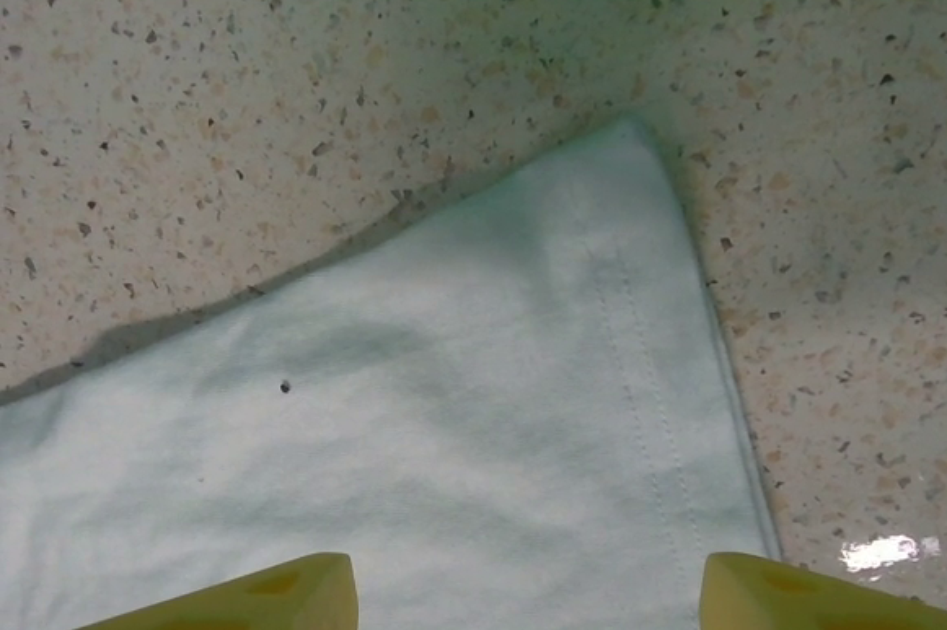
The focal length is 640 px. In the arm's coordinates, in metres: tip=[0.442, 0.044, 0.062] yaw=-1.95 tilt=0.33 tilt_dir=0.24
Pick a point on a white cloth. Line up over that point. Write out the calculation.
White cloth: at (506, 425)
Going straight down, the gripper lands at: (569, 461)
Offset right in the image ≈ -0.015 m
Offset up in the image ≈ 0.007 m
Image right, in the arm's axes = (cos(yaw), sin(yaw)) = (cos(-1.95), sin(-1.95)) = (-0.370, -0.929)
Image up, in the arm's axes = (-sin(yaw), cos(yaw)) = (0.929, -0.370)
Move = offset right × image right + offset up × image up = -0.015 × (-0.370, -0.929) + 0.007 × (0.929, -0.370) = (0.012, 0.011) m
New position = tip + move = (0.442, 0.044) + (0.012, 0.011) = (0.454, 0.055) m
Length of the move = √(0.012² + 0.011²) = 0.016 m
Lined up to begin with (within 0.02 m)? 0.016 < 0.02, so yes
